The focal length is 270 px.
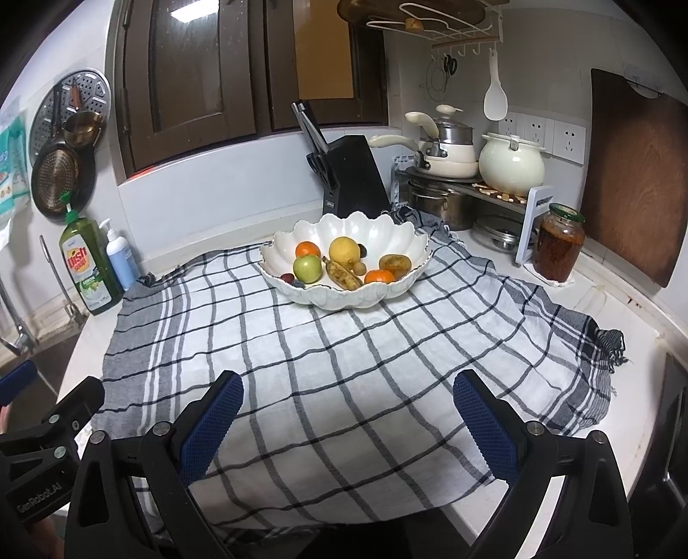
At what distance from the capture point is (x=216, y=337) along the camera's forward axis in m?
0.362

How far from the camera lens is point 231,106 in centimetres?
46.6

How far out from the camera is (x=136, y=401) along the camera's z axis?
0.839 feet

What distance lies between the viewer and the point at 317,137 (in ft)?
1.590

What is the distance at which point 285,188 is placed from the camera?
628 millimetres

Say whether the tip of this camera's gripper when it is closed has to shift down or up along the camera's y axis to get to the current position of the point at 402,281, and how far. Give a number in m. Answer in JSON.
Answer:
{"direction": "up", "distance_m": 0.055}

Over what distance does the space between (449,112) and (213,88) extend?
0.584 m

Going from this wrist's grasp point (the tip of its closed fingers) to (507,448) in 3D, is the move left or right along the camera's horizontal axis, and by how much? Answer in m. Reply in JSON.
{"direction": "right", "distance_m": 0.047}

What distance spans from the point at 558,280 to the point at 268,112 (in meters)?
0.787

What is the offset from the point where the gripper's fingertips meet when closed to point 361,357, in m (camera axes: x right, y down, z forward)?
(0.016, 0.039, 0.193)

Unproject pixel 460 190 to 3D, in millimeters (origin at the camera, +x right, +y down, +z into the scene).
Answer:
(250, -232, 517)

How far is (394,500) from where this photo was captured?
0.597 ft

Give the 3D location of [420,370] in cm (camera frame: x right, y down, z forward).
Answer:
(8.6, 8.8, 29.9)

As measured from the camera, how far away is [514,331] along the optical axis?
32.5cm

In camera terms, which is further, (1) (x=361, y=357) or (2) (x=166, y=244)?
(2) (x=166, y=244)

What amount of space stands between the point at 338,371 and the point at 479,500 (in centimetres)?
21.6

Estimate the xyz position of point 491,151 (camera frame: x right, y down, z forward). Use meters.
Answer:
(0.311, -0.312, 0.449)

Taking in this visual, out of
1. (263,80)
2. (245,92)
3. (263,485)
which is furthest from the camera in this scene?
(263,80)

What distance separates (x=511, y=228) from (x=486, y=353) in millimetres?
420

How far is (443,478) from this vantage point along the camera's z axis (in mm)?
190

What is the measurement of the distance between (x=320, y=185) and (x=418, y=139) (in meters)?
0.343

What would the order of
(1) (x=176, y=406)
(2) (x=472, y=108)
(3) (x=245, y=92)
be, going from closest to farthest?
(1) (x=176, y=406), (3) (x=245, y=92), (2) (x=472, y=108)

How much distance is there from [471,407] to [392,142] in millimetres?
565

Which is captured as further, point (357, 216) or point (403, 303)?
point (357, 216)

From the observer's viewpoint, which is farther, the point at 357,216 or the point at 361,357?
the point at 357,216

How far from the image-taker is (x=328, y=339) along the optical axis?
1.148 feet

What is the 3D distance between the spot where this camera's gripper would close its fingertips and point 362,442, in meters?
0.148
